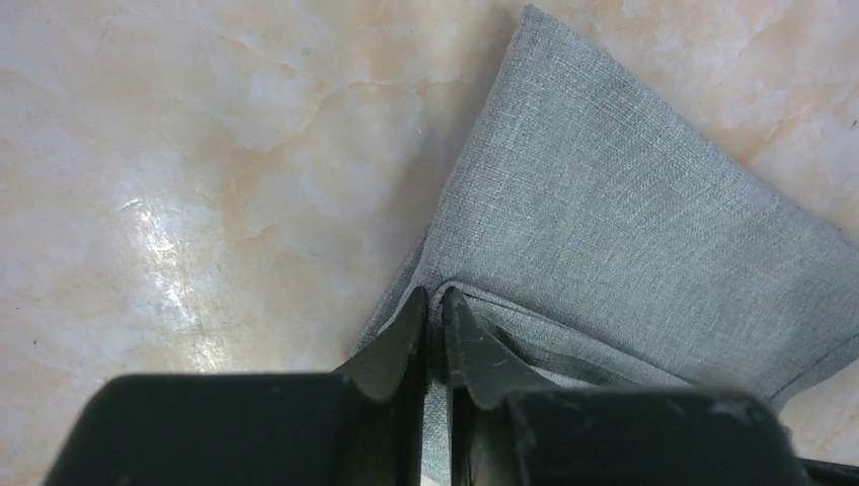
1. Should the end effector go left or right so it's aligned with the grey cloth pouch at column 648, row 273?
Right.
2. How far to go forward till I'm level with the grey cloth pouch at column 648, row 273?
0.033m.
